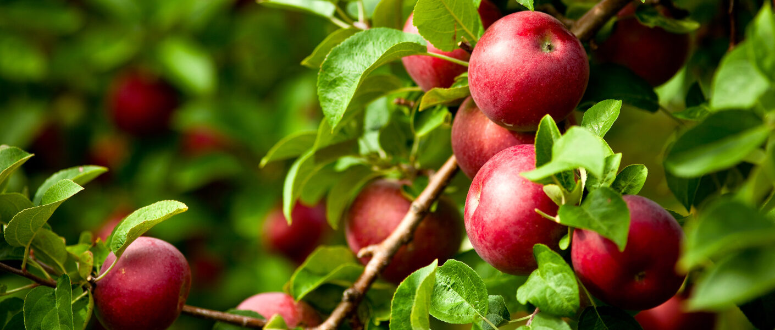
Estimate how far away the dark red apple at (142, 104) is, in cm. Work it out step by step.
Edge pixels: (107, 103), (178, 103)
Actual span: about 7.4 cm
Apparent span = 178 - 107 = 71 px
Focal length: about 2210 px
Distance = focal length * actual span / apparent span = 2210 * 7.4 / 71 = 230.3 cm
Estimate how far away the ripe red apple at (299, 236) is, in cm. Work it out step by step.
Edge pixels: (263, 231), (327, 231)
Actual span: about 6.4 cm
Apparent span = 327 - 263 = 64 px
Distance = focal length * actual span / apparent span = 2210 * 6.4 / 64 = 221.0 cm
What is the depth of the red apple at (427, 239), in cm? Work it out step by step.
Edge pixels: (345, 231), (462, 231)
Actual span: about 7.8 cm
Apparent span = 462 - 345 = 117 px
Distance = focal length * actual span / apparent span = 2210 * 7.8 / 117 = 147.3 cm
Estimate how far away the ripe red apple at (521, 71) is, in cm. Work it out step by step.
Edge pixels: (525, 10), (525, 132)
Actual span: about 7.1 cm
Apparent span = 132 - 10 = 122 px
Distance = focal length * actual span / apparent span = 2210 * 7.1 / 122 = 128.6 cm
